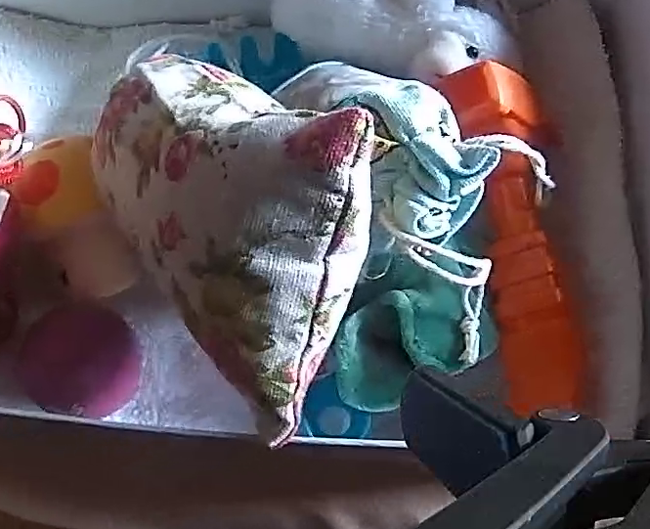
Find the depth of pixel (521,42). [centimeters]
From the viewpoint of this photo, pixel (521,42) is 31.8 centimeters away.
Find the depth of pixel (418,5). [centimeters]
From the viewpoint of this photo, pixel (418,5) is 28.6 centimeters away.
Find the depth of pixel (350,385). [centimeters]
From the viewpoint of this photo, pixel (350,385) is 25.7 centimeters away.
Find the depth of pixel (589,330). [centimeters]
From the viewpoint of this photo, pixel (589,330) is 27.3 centimeters away.
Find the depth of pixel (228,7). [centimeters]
From the viewpoint of this photo, pixel (228,7) is 32.7 centimeters away.
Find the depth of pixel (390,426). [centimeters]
From the viewpoint of this photo, pixel (390,426) is 27.9 centimeters away.
